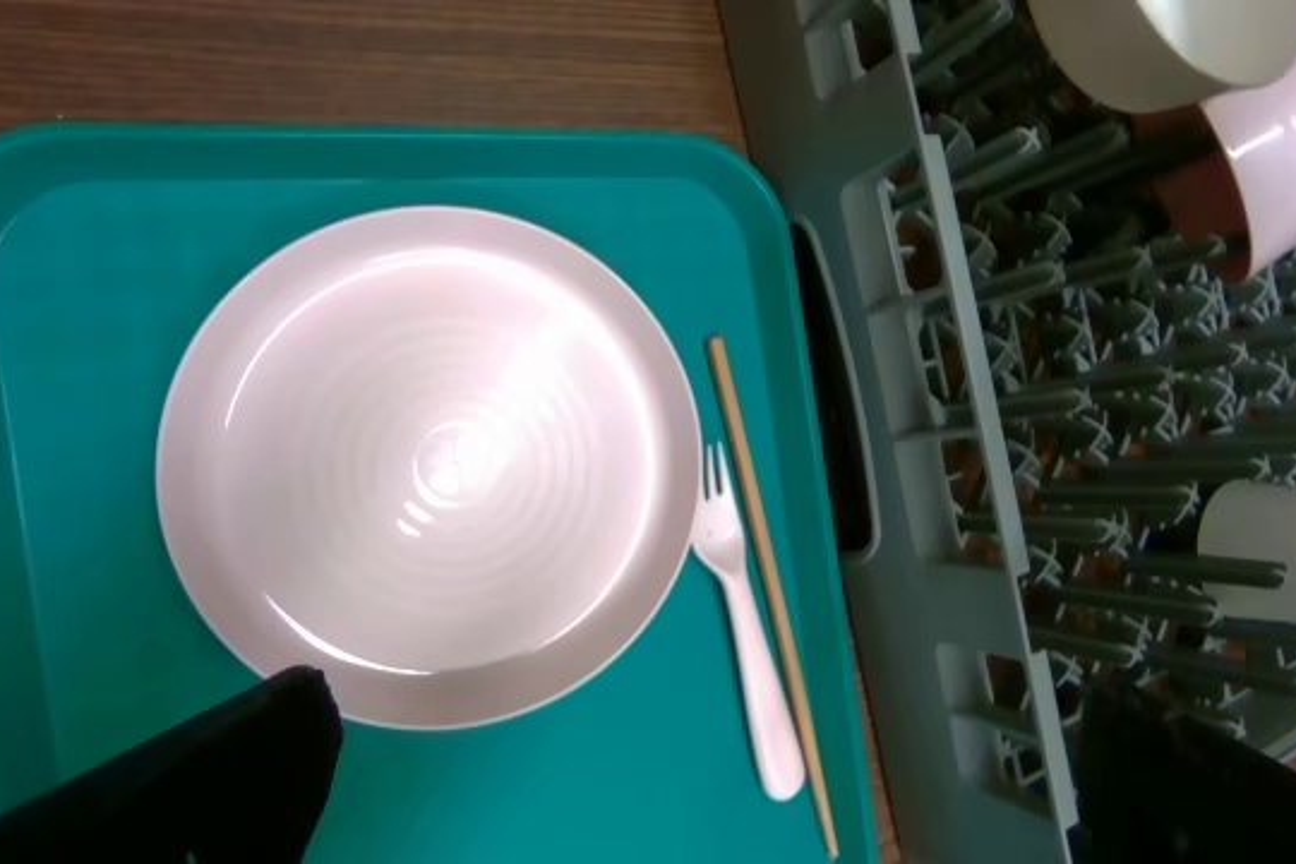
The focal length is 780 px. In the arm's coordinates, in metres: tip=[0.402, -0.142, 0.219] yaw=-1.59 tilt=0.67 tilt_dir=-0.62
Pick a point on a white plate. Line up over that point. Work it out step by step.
White plate: pixel (433, 445)
Spot straight below the gripper: (471, 562)
Gap right in the picture ≈ -0.016 m
Gap up in the picture ≈ 0.044 m
Picture right, in the arm's axes = (cos(yaw), sin(yaw)) = (cos(-1.59), sin(-1.59)) = (-0.019, -1.000)
Picture up, in the arm's axes = (-sin(yaw), cos(yaw)) = (1.000, -0.019)
Move = gap right × picture right + gap up × picture up = -0.016 × (-0.019, -1.000) + 0.044 × (1.000, -0.019) = (0.044, 0.015) m
New position = tip + move = (0.402, -0.142) + (0.044, 0.015) = (0.446, -0.127) m
Distance to move = √(0.044² + 0.015²) = 0.046 m
Lined up already (within 0.02 m)? 0.046 ≥ 0.02, so no
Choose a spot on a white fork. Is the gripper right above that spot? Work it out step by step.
White fork: pixel (716, 529)
Spot straight below the gripper: (471, 562)
Gap right in the picture ≈ 0.099 m
Gap up in the picture ≈ 0.013 m
Picture right, in the arm's axes = (cos(yaw), sin(yaw)) = (cos(-1.59), sin(-1.59)) = (-0.019, -1.000)
Picture up, in the arm's axes = (-sin(yaw), cos(yaw)) = (1.000, -0.019)
Move = gap right × picture right + gap up × picture up = 0.099 × (-0.019, -1.000) + 0.013 × (1.000, -0.019) = (0.011, -0.099) m
New position = tip + move = (0.402, -0.142) + (0.011, -0.099) = (0.413, -0.241) m
Distance to move = √(0.011² + (-0.099)²) = 0.100 m
Lined up (within 0.02 m)? 0.100 ≥ 0.02, so no
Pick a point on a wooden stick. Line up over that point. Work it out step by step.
Wooden stick: pixel (716, 344)
Spot straight below the gripper: (471, 562)
Gap right in the picture ≈ 0.098 m
Gap up in the picture ≈ 0.092 m
Picture right, in the arm's axes = (cos(yaw), sin(yaw)) = (cos(-1.59), sin(-1.59)) = (-0.019, -1.000)
Picture up, in the arm's axes = (-sin(yaw), cos(yaw)) = (1.000, -0.019)
Move = gap right × picture right + gap up × picture up = 0.098 × (-0.019, -1.000) + 0.092 × (1.000, -0.019) = (0.090, -0.100) m
New position = tip + move = (0.402, -0.142) + (0.090, -0.100) = (0.492, -0.242) m
Distance to move = √(0.090² + (-0.100)²) = 0.135 m
Lined up already (within 0.02 m)? 0.135 ≥ 0.02, so no
